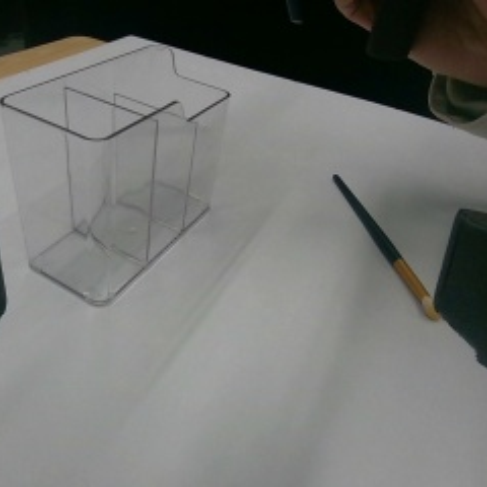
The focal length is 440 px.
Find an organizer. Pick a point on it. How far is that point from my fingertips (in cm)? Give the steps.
Where the fingertips would meet: at (208, 224), depth ≈ 10.8 cm
Organizer: at (98, 193), depth ≈ 20.0 cm
Ahead = object depth - fingertip depth = 20.0 - 10.8 = 9.2 cm
Right of the fingertips ≈ -4.6 cm
Down from the fingertips ≈ -1.8 cm
Distance = √(ahead² + right² + down²) = √(9.2² + (-4.6)² + (-1.8)²) = 10.4 cm
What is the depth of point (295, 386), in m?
0.216
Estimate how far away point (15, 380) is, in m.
0.203
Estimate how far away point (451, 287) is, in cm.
8.1
